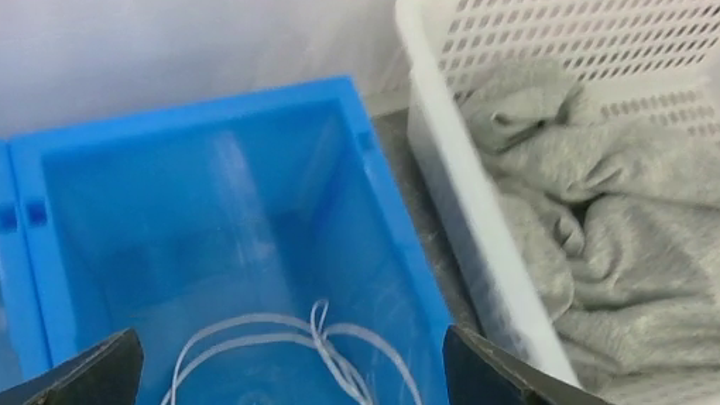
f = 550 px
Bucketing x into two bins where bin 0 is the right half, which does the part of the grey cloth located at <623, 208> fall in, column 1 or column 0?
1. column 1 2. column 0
2
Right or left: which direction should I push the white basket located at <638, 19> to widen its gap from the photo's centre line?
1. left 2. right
2
